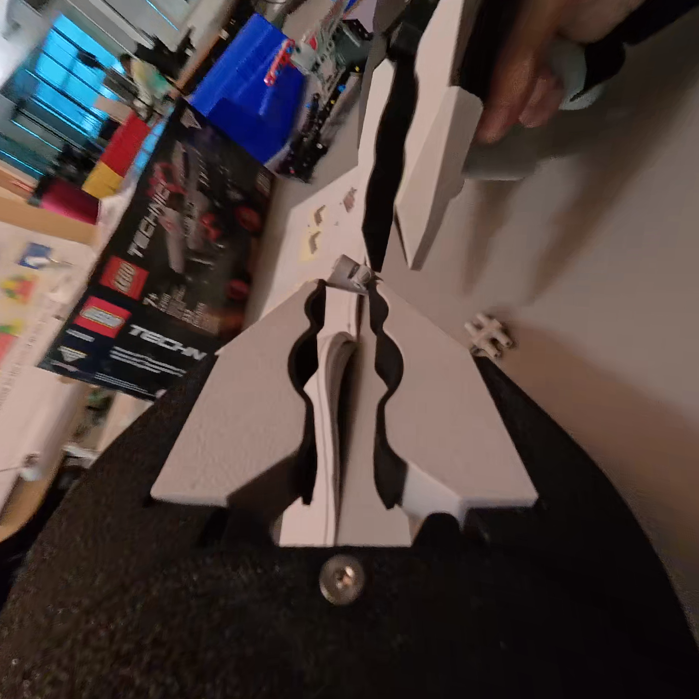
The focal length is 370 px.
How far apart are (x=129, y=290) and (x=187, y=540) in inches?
12.25

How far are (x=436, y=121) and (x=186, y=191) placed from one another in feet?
1.081

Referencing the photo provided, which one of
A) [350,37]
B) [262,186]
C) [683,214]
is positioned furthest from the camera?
[262,186]

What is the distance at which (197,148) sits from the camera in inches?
15.64

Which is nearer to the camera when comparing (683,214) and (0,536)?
(683,214)

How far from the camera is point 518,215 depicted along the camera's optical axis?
210mm

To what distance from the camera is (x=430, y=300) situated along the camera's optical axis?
0.757ft

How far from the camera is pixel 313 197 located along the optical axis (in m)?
0.392

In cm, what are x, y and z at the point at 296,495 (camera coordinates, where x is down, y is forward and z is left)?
(2.9, 7.7, 1.1)

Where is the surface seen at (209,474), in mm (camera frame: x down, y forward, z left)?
(22, 69, 26)

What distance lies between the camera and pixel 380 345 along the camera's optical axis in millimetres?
105

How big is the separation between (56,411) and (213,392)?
36.2 centimetres

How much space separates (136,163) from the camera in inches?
16.43

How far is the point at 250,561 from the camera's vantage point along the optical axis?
0.054 meters

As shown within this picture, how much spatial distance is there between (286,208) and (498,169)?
32.5cm

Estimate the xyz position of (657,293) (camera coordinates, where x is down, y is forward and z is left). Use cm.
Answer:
(-2.3, 15.2, -12.5)

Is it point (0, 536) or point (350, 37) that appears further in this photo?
point (350, 37)

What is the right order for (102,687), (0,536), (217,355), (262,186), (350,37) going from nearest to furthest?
(102,687), (217,355), (0,536), (350,37), (262,186)

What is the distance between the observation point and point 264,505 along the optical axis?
7.0cm

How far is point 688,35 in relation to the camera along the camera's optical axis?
180mm

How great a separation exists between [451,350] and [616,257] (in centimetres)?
12.2

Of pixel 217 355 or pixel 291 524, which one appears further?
pixel 291 524

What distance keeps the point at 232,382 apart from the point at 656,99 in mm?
242
